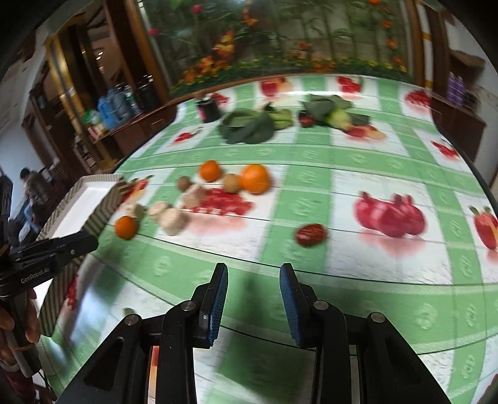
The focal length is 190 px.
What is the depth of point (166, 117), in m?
1.23
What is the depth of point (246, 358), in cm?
11.0
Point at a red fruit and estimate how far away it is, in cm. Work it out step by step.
Pixel: (311, 235)
Edges: (310, 223), (310, 247)
Span in pixels = 247 - 223 = 24 px
Real span ≈ 1.9 cm
Distance = focal length * real span / span in pixels = 190 * 1.9 / 24 = 15.0 cm
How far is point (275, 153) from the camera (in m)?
0.27
